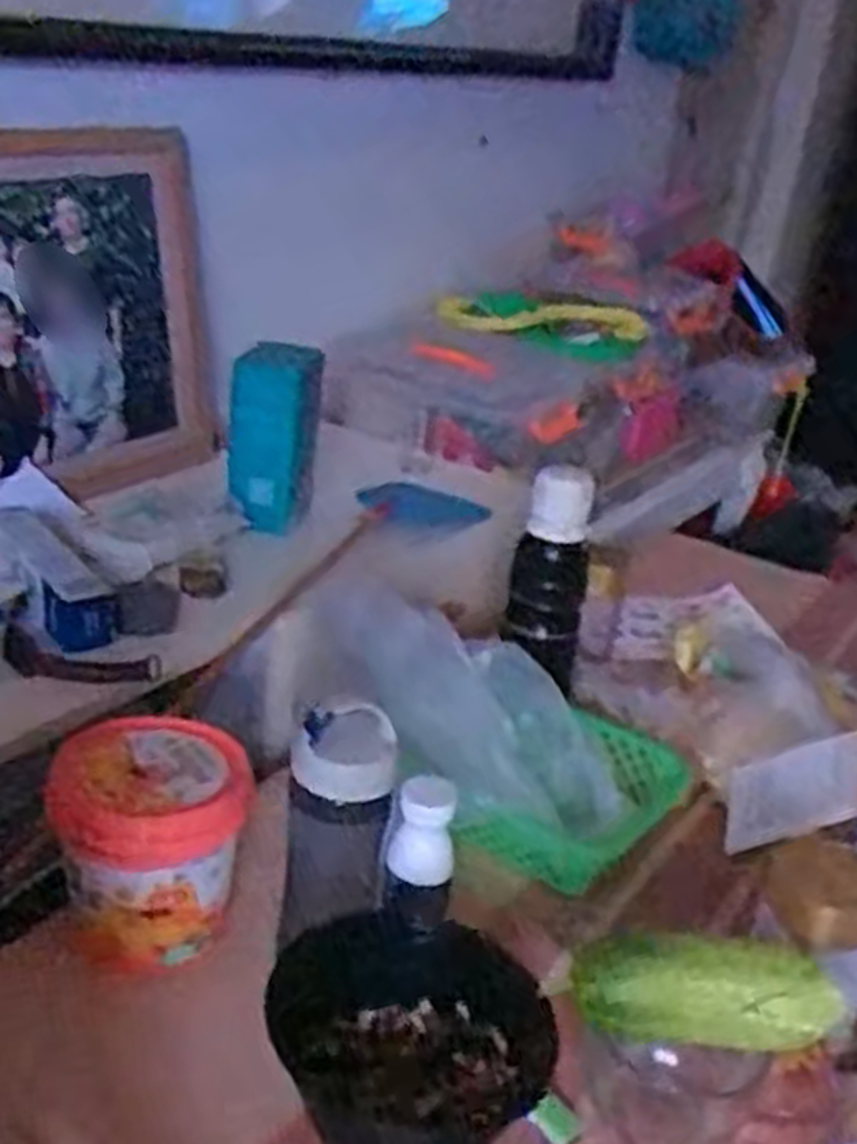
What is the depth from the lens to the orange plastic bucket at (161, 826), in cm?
82.5
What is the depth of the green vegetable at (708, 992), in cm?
65.0
